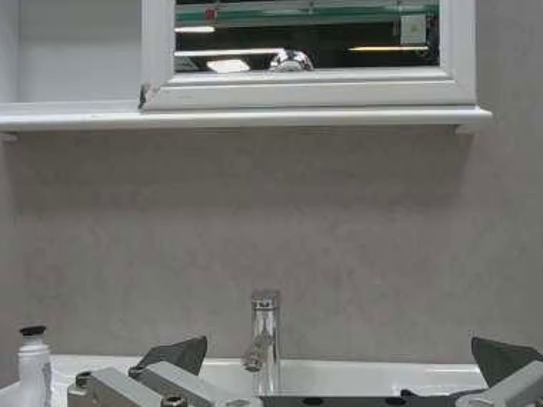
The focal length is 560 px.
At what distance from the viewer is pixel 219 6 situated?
852 mm

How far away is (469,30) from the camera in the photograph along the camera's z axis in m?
0.761

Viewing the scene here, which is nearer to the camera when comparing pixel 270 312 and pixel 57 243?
pixel 270 312

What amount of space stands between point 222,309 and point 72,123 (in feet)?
1.209

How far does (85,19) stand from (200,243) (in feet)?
1.401

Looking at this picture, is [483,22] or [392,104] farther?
[483,22]

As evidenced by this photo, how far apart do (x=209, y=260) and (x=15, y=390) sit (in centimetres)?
35.0

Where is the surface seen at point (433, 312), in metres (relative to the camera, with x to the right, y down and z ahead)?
(0.258, 0.173, 0.868)

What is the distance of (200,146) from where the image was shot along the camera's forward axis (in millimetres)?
936

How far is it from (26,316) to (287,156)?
524 mm

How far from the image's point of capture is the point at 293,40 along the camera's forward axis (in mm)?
839

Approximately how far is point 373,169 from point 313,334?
0.285m

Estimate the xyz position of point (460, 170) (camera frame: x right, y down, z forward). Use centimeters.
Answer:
(30.1, -5.2, 86.8)

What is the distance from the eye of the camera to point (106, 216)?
3.145 feet

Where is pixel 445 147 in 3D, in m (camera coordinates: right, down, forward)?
(0.276, -0.089, 0.873)

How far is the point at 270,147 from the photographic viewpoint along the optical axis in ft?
3.009

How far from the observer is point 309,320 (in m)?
0.899

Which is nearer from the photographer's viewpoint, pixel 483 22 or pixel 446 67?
pixel 446 67

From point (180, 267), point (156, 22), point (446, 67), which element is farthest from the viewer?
point (180, 267)

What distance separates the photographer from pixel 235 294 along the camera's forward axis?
0.919 metres

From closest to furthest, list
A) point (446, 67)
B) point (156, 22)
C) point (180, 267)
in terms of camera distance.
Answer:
1. point (446, 67)
2. point (156, 22)
3. point (180, 267)

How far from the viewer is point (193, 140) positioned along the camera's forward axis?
938 millimetres

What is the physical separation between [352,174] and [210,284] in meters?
0.293
